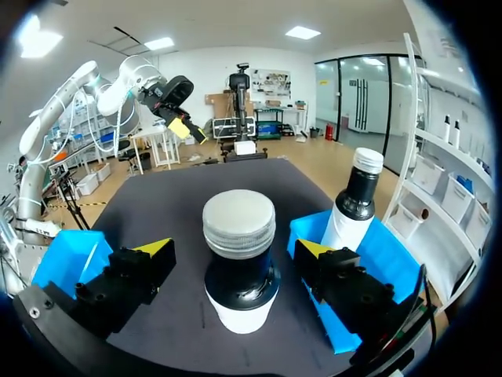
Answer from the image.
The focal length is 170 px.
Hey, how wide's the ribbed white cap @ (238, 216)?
about 36 millimetres
